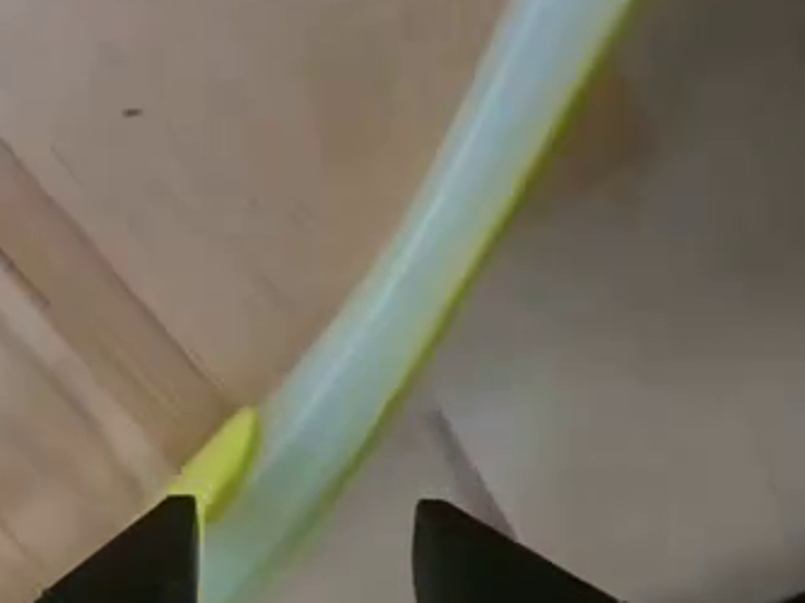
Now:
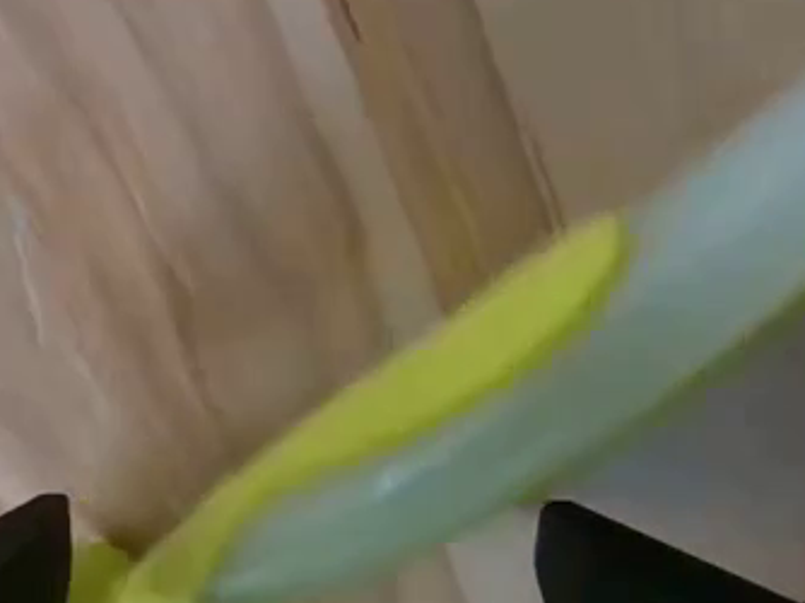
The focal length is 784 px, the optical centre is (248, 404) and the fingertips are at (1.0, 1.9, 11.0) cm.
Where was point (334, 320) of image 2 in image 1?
[96, 481]
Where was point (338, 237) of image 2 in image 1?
[82, 430]
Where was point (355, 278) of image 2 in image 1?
[101, 453]
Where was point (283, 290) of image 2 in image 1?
[54, 470]
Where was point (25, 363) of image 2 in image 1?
out of view
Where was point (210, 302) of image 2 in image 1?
[6, 487]
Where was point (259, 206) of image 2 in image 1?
[20, 419]
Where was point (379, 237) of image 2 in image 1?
[108, 424]
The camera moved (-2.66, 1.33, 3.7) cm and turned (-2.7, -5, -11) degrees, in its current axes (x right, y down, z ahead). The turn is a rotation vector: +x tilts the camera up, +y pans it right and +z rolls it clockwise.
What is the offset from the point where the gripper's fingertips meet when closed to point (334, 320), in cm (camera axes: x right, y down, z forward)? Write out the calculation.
Same point in image 1: (96, 481)
Lens distortion: small
Corrected for the turn = (96, 481) rotated by (2.7, 5, 11) degrees = (158, 420)
Parallax in x = 158 − 334 = -176 px
Pixels from centre = 158 − 248 = -90 px
Depth = (focal length × move right − pixels from centre × move ahead) / parallax = (784 × (-2.66) − (-90) × 3.7) / (-176) = (-2085.44 − (-333)) / (-176) = -1752.44 / (-176) = 10.0 cm
Right of the camera = (x − centre x) × depth / focal length = (334 − 248) × 10.0 / 784 = 1.1 cm
Down from the camera = (y − centre y) × depth / focal length = (320 − 404) × 10.0 / 784 = -1.1 cm
Offset = (right, down, depth) − fingertips = (1.1, -1.1, 10.0) − (1.0, 1.9, 11.0) = (0.1, -3.0, -1.0) cm
Would the fingertips close on that exact spot? no
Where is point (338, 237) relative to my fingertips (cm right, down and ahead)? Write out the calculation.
Same point in image 1: (82, 430)
Lens distortion: small
Corrected for the turn = (82, 430) rotated by (2.7, 5, 11) degrees = (154, 368)
Parallax in x = 154 − 338 = -184 px
Pixels from centre = 154 − 248 = -94 px
Depth = (focal length × move right − pixels from centre × move ahead) / parallax = (784 × (-2.66) − (-94) × 3.7) / (-184) = (-2085.44 − (-347.8)) / (-184) = -1737.64 / (-184) = 9.4 cm
Right of the camera = (x − centre x) × depth / focal length = (338 − 248) × 9.4 / 784 = 1.1 cm
Down from the camera = (y − centre y) × depth / focal length = (237 − 404) × 9.4 / 784 = -2.0 cm
Offset = (right, down, depth) − fingertips = (1.1, -2.0, 9.4) − (1.0, 1.9, 11.0) = (0.1, -3.9, -1.6) cm
Would the fingertips close on that exact spot? no
